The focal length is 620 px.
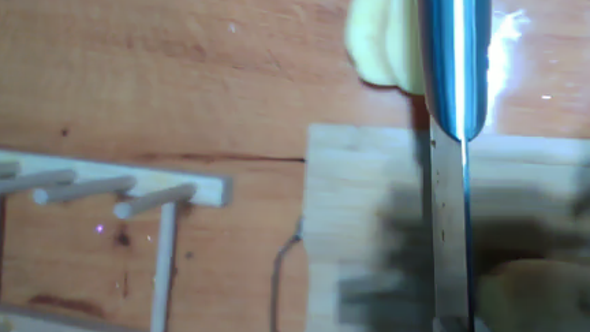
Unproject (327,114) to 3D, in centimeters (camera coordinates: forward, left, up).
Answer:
(41.9, -2.2, 3.5)

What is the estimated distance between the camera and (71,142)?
46.1cm

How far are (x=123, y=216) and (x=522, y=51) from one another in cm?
26.1

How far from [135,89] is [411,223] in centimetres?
21.4

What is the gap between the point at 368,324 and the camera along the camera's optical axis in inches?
15.95

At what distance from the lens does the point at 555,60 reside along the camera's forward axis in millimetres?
384

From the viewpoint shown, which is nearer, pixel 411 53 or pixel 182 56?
pixel 411 53

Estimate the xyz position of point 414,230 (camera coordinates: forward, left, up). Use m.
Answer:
(0.394, -0.077, -0.042)

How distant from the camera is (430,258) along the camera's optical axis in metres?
0.393

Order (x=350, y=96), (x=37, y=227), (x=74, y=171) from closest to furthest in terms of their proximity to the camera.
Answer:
1. (x=350, y=96)
2. (x=74, y=171)
3. (x=37, y=227)

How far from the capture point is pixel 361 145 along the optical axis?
1.305ft

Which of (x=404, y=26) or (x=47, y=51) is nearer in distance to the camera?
(x=404, y=26)

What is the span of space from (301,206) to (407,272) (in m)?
0.086

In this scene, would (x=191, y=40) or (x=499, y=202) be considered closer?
(x=499, y=202)

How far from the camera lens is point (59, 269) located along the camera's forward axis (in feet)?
1.548

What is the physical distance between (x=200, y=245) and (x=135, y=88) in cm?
11.9

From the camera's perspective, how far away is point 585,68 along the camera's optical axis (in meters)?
0.380

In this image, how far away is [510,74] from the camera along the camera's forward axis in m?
0.390

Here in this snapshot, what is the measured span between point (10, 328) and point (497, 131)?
0.371 m

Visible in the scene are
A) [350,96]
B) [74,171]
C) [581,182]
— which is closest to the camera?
[581,182]

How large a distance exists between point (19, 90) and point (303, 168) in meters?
0.213

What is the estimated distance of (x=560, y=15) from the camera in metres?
0.382

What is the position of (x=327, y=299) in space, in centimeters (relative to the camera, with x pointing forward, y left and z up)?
(41.0, -2.1, -9.0)
